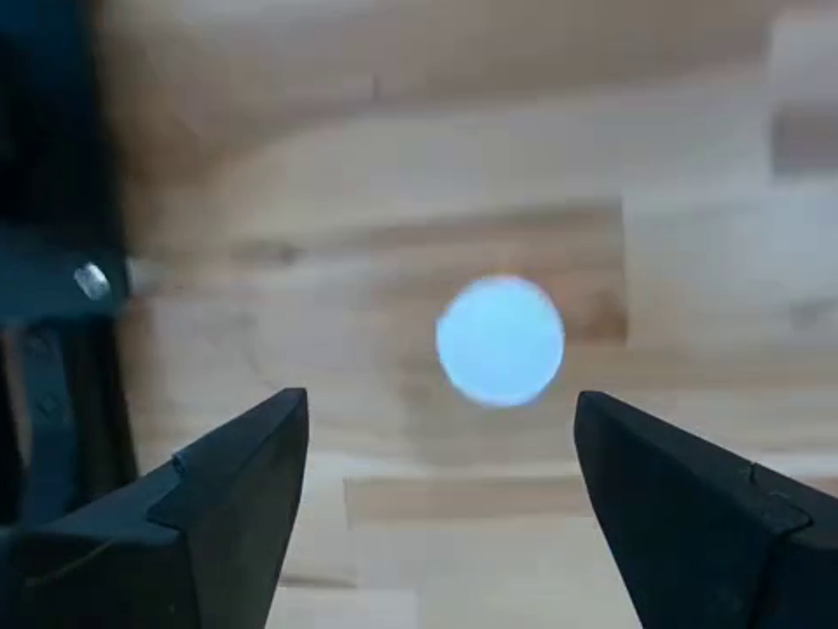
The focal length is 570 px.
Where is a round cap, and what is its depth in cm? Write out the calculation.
Position in the image: (500, 341)
Endpoints: (501, 276), (501, 406)
Size in the image = 406 - 276 = 130 px
Real size: about 2.7 cm
Distance = focal length * real size / size in the image = 570 * 2.7 / 130 = 11.8 cm
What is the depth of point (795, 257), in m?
0.160
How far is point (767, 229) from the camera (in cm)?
16.1
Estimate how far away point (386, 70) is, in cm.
17.4
